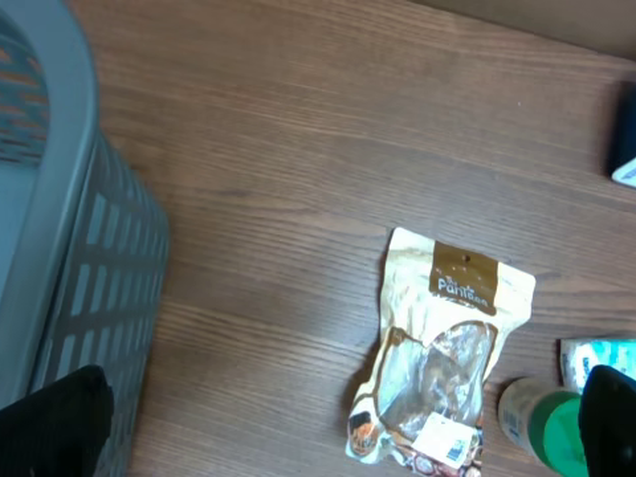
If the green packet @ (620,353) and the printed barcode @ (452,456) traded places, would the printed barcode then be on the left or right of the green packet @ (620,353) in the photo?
Right.
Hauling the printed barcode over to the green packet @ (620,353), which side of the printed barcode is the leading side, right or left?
Right.
